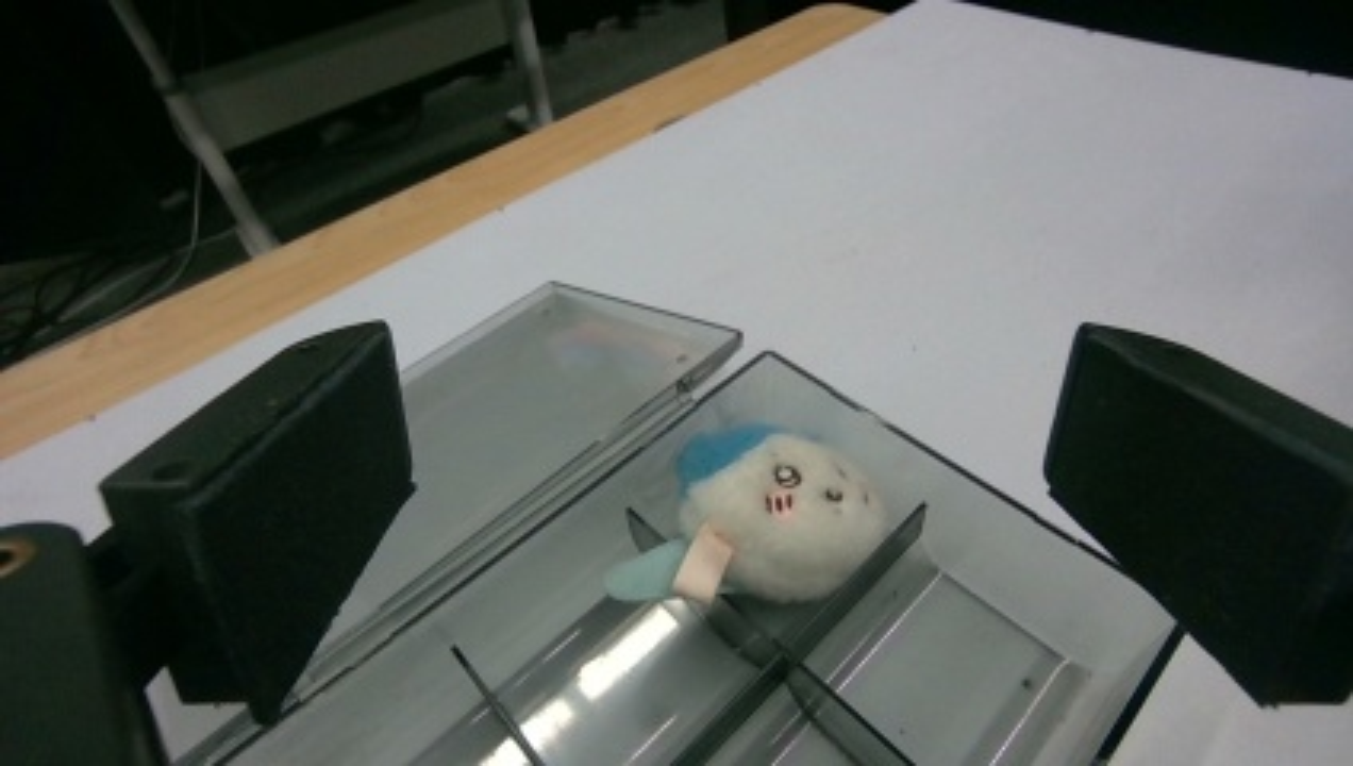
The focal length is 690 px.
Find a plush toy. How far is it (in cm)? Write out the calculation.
Location: (783, 505)
Endpoints: (746, 426), (746, 592)
Size in the image = 592 - 426 = 166 px
Physical size ~ 4.6 cm
Distance from the camera = focal length * physical size / size in the image = 690 * 4.6 / 166 = 19.1 cm
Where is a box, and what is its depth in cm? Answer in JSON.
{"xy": [984, 649], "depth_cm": 18.7}
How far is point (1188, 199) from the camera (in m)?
0.325
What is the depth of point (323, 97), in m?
1.571
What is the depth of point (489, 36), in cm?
177.2
